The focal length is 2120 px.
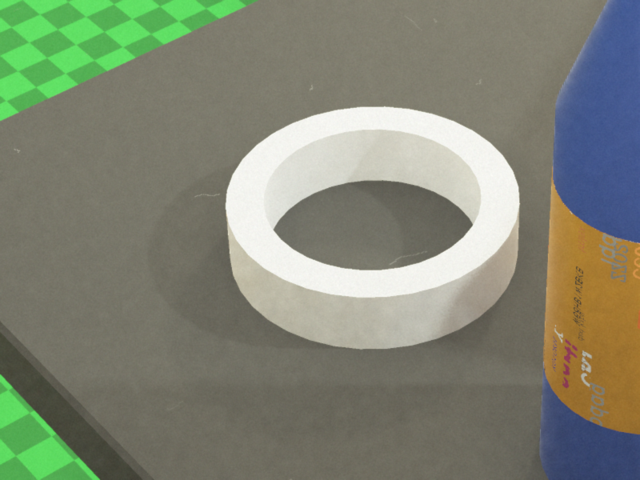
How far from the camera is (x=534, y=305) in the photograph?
2.395ft

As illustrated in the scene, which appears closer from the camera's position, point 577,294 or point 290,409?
point 577,294

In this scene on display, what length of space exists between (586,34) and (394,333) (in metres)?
0.19

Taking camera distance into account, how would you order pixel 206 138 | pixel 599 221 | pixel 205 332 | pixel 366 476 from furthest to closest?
pixel 206 138
pixel 205 332
pixel 366 476
pixel 599 221

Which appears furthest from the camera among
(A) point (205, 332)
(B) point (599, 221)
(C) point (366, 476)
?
(A) point (205, 332)

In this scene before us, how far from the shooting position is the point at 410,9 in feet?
2.83

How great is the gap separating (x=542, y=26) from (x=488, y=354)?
0.620ft

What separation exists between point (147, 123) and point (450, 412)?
0.19 metres

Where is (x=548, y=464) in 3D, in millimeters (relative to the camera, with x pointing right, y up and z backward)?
(72, -71, -666)

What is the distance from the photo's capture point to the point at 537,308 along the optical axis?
2.391ft

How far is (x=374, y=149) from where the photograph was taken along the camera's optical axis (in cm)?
77.3

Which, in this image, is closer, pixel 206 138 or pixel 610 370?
pixel 610 370

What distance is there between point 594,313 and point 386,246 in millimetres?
161

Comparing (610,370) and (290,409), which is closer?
(610,370)

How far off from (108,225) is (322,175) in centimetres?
8.0

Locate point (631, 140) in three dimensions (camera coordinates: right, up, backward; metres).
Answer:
(0.083, 0.026, -0.562)

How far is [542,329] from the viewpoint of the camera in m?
0.72

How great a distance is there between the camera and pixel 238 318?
2.396ft

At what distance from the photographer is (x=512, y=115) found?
2.655 feet

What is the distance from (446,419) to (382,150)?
0.408ft

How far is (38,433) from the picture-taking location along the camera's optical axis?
194.8cm

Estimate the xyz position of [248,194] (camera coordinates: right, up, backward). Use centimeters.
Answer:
(-2.5, 1.6, -74.3)

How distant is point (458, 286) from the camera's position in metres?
0.71
